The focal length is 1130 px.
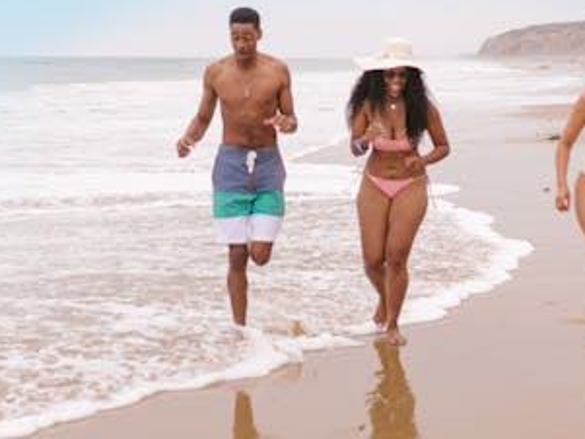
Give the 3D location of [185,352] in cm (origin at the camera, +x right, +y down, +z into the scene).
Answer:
(-58, 73, 639)

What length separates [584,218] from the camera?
6547 mm

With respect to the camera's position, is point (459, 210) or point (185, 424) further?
point (459, 210)

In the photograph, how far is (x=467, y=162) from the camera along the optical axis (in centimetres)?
1628

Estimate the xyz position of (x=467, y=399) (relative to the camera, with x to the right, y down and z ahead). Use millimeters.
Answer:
(816, 833, 5282)

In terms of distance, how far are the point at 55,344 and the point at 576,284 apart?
355cm

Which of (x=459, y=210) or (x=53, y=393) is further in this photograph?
(x=459, y=210)

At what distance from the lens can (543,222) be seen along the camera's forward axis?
418 inches

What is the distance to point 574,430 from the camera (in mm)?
4766

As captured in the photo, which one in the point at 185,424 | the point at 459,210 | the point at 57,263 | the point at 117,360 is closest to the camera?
the point at 185,424

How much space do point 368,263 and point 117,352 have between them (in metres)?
1.60

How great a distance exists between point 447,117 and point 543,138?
24.7 ft

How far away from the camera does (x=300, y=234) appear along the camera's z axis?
10377 millimetres

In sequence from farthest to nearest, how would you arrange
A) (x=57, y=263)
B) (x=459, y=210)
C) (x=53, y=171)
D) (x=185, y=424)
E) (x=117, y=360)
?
(x=53, y=171) > (x=459, y=210) > (x=57, y=263) > (x=117, y=360) > (x=185, y=424)

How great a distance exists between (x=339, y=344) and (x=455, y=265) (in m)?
2.40

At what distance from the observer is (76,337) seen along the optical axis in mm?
6712

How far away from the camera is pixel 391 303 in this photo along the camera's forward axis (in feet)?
21.8

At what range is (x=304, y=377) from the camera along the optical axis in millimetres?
5860

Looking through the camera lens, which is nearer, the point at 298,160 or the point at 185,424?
the point at 185,424

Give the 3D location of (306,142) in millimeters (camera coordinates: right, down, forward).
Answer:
(266, -1470, 21515)

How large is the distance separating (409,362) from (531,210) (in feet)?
18.7

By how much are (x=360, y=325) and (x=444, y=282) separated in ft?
4.33

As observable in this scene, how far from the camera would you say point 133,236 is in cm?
1030
